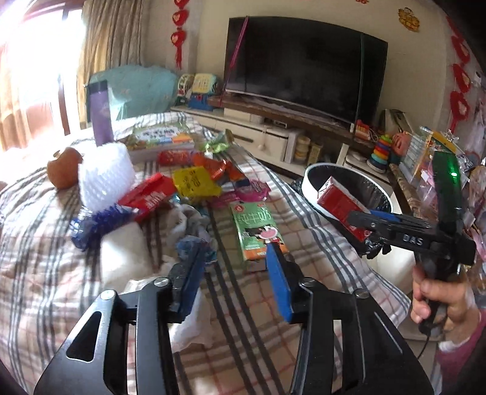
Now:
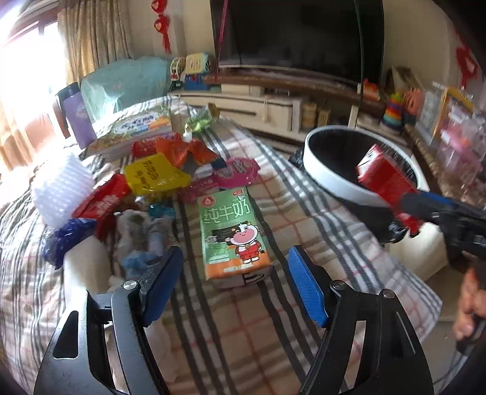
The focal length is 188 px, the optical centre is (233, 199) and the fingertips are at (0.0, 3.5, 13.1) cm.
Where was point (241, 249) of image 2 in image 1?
[267, 241]
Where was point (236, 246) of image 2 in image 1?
[263, 239]
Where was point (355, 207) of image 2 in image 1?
[340, 226]
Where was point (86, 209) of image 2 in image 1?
[133, 200]
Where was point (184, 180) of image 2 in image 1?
[217, 191]
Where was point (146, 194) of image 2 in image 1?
[190, 196]
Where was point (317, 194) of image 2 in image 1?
[313, 213]
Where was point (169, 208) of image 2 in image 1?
[202, 211]
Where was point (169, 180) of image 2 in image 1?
[208, 188]
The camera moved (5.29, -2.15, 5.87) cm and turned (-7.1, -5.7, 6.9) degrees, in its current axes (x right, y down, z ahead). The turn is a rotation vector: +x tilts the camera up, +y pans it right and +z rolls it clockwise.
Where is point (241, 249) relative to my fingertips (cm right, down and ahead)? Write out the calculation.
In image 1: (267, 241)
Lens distortion: small
Without the rotation = (267, 241) rotated by (7.1, 5.7, -6.9) degrees = (289, 212)
Shift in x = 289 - 241 = 48 px
Pixels from centre = 289 - 233 = 56 px
Depth = (focal length · move right - pixels from centre · move ahead) / shift = (188 · 5.29 - 56 · 5.87) / 48 = (994.52 - 328.72) / 48 = 665.8 / 48 = 13.9 cm
Right of the camera = (x - centre x) · depth / focal length = (241 - 233) · 13.9 / 188 = 0.6 cm
Down from the camera = (y - centre y) · depth / focal length = (249 - 199) · 13.9 / 188 = 3.7 cm
Offset = (right, down, depth) - fingertips = (0.6, 3.7, 13.9) - (0.0, 3.5, 13.1) = (0.6, 0.2, 0.8) cm
Is that point where the fingertips would close? maybe
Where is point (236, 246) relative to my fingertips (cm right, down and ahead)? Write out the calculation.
In image 1: (263, 239)
Lens distortion: small
Without the rotation = (263, 239) rotated by (7.1, 5.7, -6.9) degrees = (285, 211)
Shift in x = 285 - 236 = 49 px
Pixels from centre = 285 - 233 = 52 px
Depth = (focal length · move right - pixels from centre · move ahead) / shift = (188 · 5.29 - 52 · 5.87) / 49 = (994.52 - 305.24) / 49 = 689.28 / 49 = 14.1 cm
Right of the camera = (x - centre x) · depth / focal length = (236 - 233) · 14.1 / 188 = 0.2 cm
Down from the camera = (y - centre y) · depth / focal length = (246 - 199) · 14.1 / 188 = 3.5 cm
Offset = (right, down, depth) - fingertips = (0.2, 3.5, 14.1) - (0.0, 3.5, 13.1) = (0.2, 0.0, 1.0) cm
Is that point where the fingertips would close? maybe
